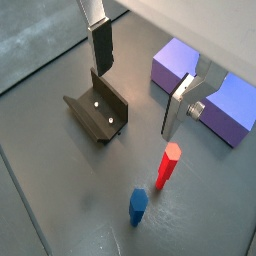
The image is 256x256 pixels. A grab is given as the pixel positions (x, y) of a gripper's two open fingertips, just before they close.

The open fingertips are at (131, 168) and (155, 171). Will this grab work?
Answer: No

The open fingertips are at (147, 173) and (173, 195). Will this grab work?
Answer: No

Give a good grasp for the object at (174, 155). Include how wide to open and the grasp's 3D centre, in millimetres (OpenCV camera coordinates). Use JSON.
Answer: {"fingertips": [[155, 154], [180, 173]], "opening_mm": 43, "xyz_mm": [66, 42, 240]}

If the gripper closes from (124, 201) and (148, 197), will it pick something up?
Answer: Yes

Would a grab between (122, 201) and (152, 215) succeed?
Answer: Yes

